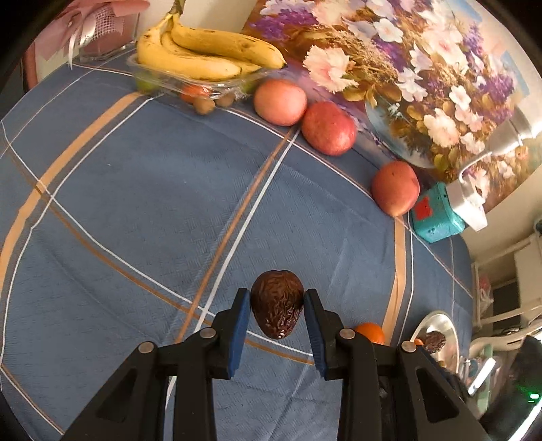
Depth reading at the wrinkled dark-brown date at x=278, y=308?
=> approximately 11.4 cm
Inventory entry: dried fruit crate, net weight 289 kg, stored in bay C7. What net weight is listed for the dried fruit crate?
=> The crate's net weight is listed as 289 kg.
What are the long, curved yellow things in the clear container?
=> Bananas
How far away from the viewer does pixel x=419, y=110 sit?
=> approximately 21.3 cm
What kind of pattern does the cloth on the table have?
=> White and tan crossing stripes
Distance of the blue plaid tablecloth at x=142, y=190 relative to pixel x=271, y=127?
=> approximately 17.6 cm
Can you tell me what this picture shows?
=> A black robotic gripper holds a round dark-brown fruit above a table covered with a blue striped cloth, with bananas, reddish fruits and a floral picture around the far edge.
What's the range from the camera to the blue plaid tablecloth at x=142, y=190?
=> approximately 15.8 cm
